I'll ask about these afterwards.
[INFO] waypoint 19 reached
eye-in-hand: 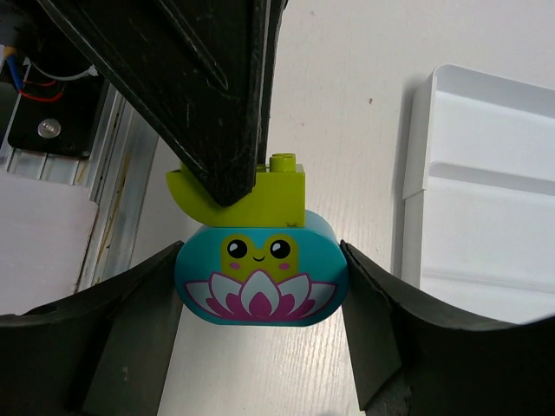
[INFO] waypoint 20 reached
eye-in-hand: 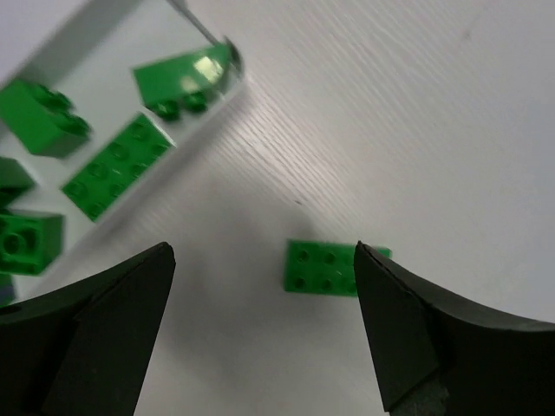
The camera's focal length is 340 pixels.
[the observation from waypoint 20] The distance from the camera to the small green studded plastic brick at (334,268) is 204 mm.
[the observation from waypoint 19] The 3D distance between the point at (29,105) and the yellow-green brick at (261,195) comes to 315 mm.
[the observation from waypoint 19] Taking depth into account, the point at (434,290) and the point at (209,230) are 275 mm apart.
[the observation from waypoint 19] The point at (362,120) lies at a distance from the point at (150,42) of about 294 mm.
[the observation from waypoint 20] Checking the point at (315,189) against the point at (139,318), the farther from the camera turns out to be the point at (315,189).
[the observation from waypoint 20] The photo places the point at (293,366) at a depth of 220 mm.
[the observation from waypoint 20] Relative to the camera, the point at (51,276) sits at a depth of 200 mm.
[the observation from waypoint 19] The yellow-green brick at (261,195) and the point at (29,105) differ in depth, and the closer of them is the yellow-green brick at (261,195).
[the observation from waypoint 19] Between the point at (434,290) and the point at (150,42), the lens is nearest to the point at (150,42).
